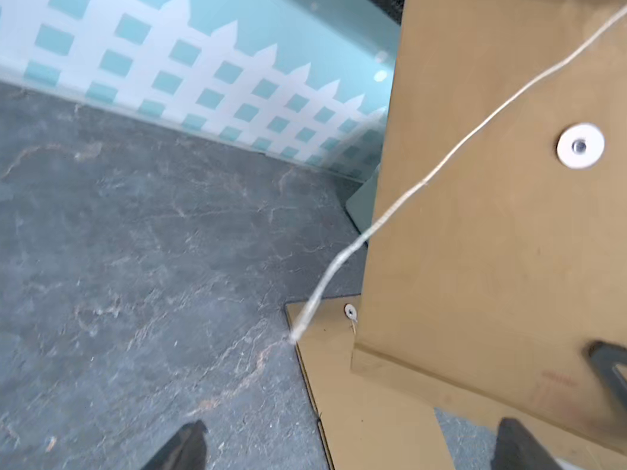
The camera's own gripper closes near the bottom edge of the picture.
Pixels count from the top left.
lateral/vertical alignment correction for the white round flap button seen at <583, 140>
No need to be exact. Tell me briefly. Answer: It needs 13 cm right and 2 cm up.
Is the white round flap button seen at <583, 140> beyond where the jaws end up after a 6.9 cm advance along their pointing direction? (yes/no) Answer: yes
